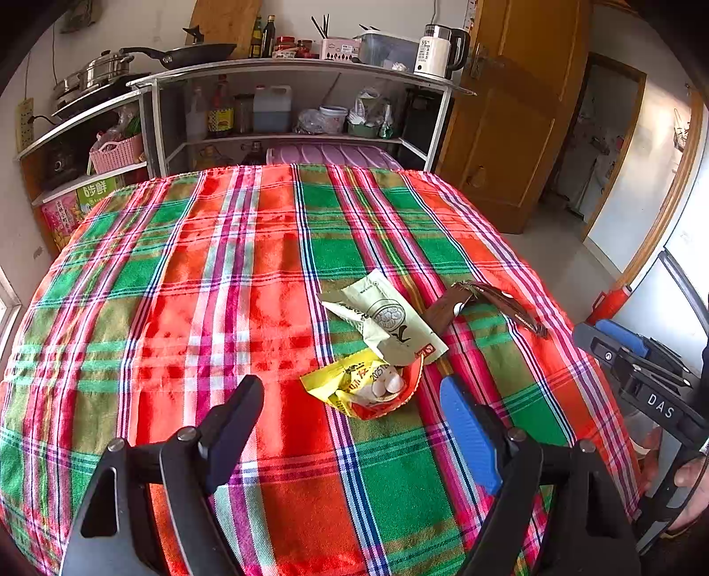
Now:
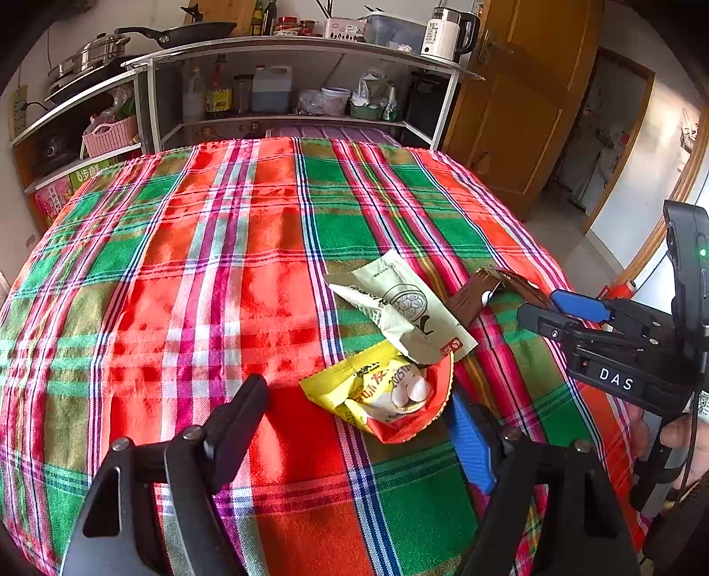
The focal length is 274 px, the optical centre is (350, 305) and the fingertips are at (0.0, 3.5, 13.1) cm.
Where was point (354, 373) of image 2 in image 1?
[344, 370]
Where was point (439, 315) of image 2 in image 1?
[415, 325]
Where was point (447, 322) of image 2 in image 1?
[422, 331]
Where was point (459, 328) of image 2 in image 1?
[432, 335]
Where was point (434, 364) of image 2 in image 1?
[408, 365]
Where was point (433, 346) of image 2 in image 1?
[406, 351]
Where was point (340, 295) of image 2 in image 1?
[331, 310]
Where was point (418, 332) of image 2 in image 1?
[394, 340]
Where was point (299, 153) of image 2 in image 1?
[297, 181]
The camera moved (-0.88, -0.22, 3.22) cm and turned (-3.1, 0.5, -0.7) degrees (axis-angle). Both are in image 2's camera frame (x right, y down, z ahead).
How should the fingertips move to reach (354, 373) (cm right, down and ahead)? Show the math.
Same point in image 1: (344, 370)
Lens distortion: small
Corrected for the turn = (344, 370) rotated by (3.1, -0.5, 0.7) degrees = (341, 354)
Parallax in y = 354 - 373 = -19 px
Pixels from centre = 354 - 305 = 49 px
Depth = (focal length * move down - pixels from centre * move ahead) / parallax = (274 * (-0.22) - 49 * 3.22) / (-19) = (-60.28 - 157.78) / (-19) = -218.06 / (-19) = 11.5 cm
Right of the camera = (x - centre x) * depth / focal length = (354 - 350) * 11.5 / 274 = 0.2 cm
Down from the camera = (y - centre y) * depth / focal length = (373 - 305) * 11.5 / 274 = 2.9 cm
From the fingertips = (right, down, depth) - fingertips = (0.2, 2.9, 11.5) - (0.0, 3.5, 13.1) = (0.2, -0.6, -1.6) cm
Would closing now pinch that exact spot? yes
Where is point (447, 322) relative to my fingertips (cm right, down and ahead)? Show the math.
Same point in image 1: (422, 331)
Lens distortion: too large to triangulate
Estimated depth ≈ 14.9 cm
Right of the camera ≈ 5.5 cm
Down from the camera ≈ 1.0 cm
From the fingertips = (right, down, depth) - fingertips = (5.5, 1.0, 14.9) - (0.0, 3.5, 13.1) = (5.5, -2.5, 1.8) cm
Would closing now pinch that exact spot? no
